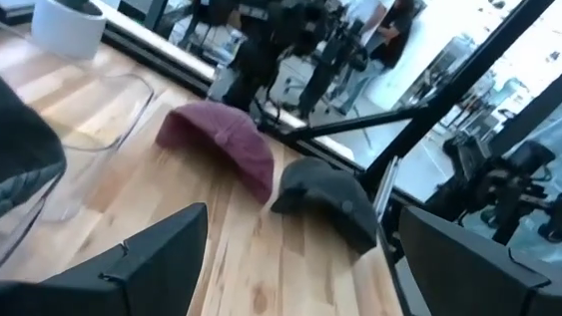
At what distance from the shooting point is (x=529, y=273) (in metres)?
0.063

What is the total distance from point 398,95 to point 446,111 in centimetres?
438.8

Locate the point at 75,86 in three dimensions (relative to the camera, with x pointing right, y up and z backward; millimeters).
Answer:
(-309, 108, -487)

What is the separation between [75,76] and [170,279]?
0.543m

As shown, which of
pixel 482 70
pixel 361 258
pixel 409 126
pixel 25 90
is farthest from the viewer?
pixel 409 126

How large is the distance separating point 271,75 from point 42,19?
37.7 cm

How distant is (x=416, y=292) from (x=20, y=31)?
0.794 m

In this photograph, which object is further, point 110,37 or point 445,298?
point 110,37

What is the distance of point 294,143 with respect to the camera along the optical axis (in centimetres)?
75.5

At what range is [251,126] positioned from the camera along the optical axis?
475 mm

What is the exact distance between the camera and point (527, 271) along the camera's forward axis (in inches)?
2.48

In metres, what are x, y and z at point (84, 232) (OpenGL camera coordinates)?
(-0.196, -0.075, -0.320)

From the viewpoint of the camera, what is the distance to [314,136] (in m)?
0.751

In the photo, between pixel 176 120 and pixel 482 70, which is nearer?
pixel 176 120

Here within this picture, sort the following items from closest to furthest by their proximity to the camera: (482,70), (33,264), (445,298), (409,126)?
(445,298), (33,264), (482,70), (409,126)

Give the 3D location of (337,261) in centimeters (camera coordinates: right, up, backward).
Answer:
(9.2, -16.7, -51.5)

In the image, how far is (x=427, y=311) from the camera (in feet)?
1.772

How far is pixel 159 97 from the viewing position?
0.597 meters

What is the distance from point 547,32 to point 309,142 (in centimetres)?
450.7

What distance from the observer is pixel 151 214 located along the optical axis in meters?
0.383

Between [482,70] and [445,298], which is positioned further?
[482,70]

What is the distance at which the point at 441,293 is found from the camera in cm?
8.3

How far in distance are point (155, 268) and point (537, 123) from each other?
3.211 m
